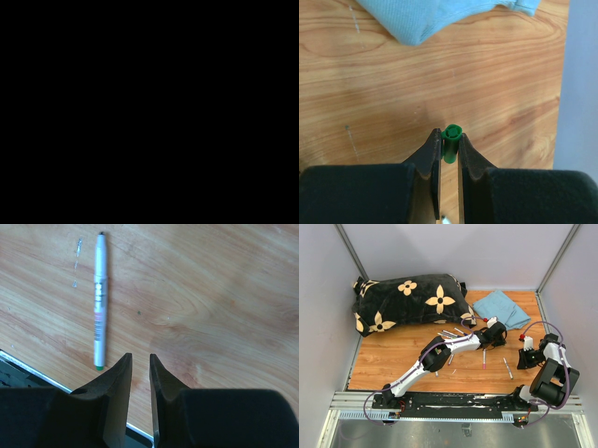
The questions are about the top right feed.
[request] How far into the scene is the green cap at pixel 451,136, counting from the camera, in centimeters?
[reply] 12 cm
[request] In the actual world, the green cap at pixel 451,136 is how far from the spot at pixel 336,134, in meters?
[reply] 0.07 m
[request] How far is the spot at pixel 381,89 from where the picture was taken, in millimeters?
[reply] 122 mm
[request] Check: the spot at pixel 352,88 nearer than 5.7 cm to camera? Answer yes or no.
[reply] No
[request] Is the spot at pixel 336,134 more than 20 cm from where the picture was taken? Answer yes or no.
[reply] No
